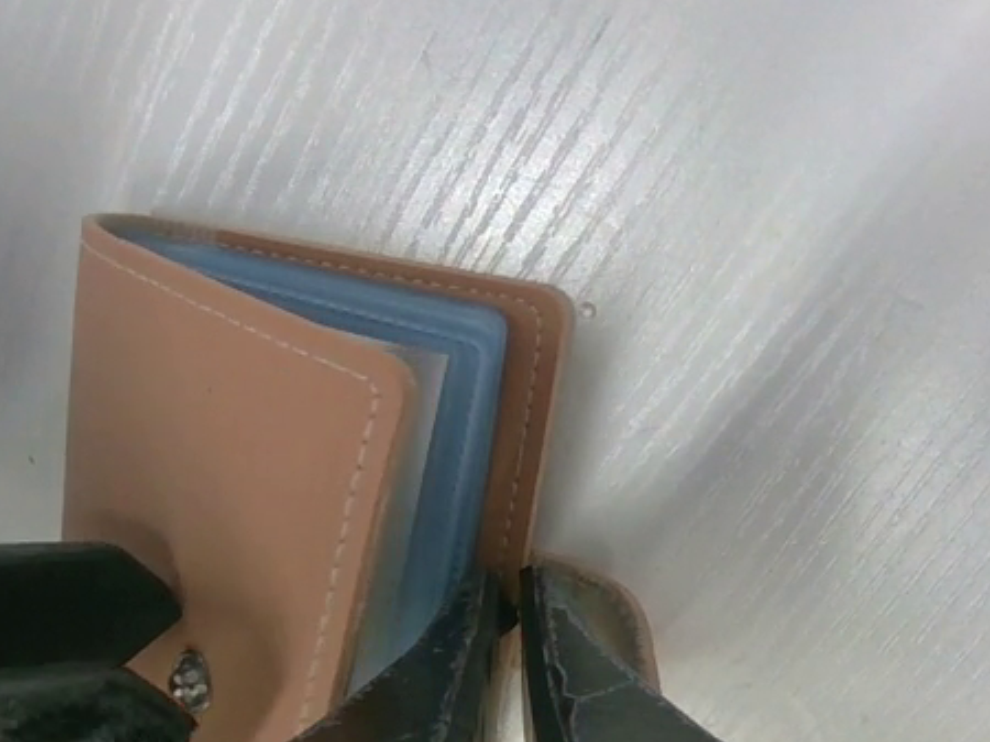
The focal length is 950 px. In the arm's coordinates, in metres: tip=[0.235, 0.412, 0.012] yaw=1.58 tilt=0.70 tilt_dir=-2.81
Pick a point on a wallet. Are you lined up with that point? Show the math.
Wallet: at (315, 384)
Where the gripper would land if it went straight down: (511, 575)
Gap right in the image ≈ -0.013 m
Gap up in the image ≈ 0.036 m
Image right, in the arm's axes = (cos(yaw), sin(yaw)) = (cos(1.58), sin(1.58)) = (-0.009, 1.000)
Image up, in the arm's axes = (-sin(yaw), cos(yaw)) = (-1.000, -0.009)
Move = gap right · image right + gap up · image up = -0.013 · (-0.009, 1.000) + 0.036 · (-1.000, -0.009) = (-0.036, -0.013) m
Goal = tip + move = (0.235, 0.412) + (-0.036, -0.013) = (0.199, 0.399) m
Distance to move = √((-0.036)² + (-0.013)²) = 0.038 m
Lined up (within 0.02 m)? 0.038 ≥ 0.02, so no
